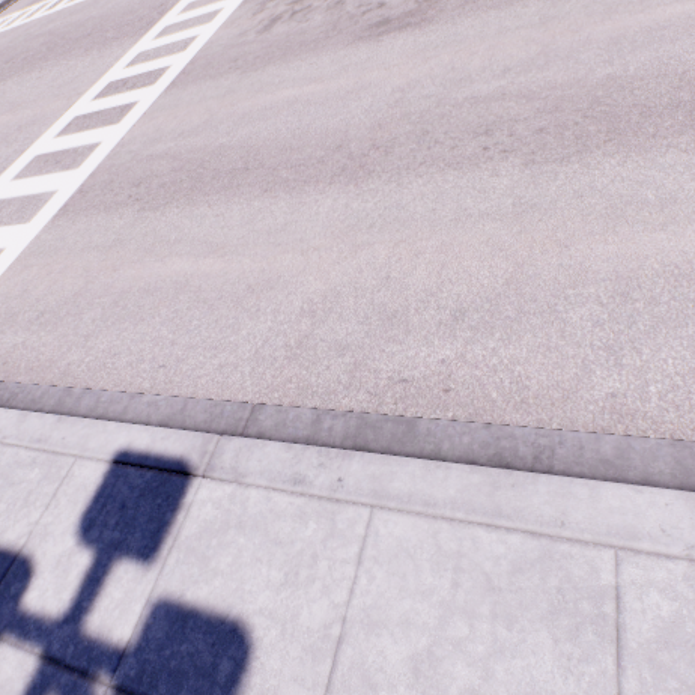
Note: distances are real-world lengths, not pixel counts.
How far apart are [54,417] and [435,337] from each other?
10.8 feet

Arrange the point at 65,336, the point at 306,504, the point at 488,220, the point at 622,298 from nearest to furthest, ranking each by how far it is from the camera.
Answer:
the point at 306,504
the point at 622,298
the point at 488,220
the point at 65,336

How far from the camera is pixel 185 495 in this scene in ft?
10.6

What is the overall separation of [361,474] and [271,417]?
3.46 feet

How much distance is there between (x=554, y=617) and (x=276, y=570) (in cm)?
147

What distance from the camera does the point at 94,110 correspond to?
405 inches

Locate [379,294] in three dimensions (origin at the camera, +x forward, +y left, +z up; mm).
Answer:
(4250, -284, 452)

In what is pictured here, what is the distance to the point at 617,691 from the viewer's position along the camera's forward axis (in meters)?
1.93

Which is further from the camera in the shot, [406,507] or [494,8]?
[494,8]

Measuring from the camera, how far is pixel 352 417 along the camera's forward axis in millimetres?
3440

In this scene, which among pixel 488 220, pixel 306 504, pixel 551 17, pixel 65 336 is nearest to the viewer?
pixel 306 504

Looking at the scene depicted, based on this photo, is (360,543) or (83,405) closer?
(360,543)

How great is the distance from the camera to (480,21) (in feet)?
23.1

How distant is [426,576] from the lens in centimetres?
244

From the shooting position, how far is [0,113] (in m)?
12.7

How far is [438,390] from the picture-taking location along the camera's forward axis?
3446mm

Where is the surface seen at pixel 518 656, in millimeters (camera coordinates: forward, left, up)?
(2110, -776, -1410)

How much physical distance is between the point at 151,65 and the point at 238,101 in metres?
4.49

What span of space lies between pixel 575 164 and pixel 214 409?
3.89 metres

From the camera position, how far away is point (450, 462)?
278 centimetres

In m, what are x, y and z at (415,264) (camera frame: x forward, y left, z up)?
(4.35, -0.61, 0.73)

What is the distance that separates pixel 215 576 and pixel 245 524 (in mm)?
339

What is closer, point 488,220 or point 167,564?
point 167,564
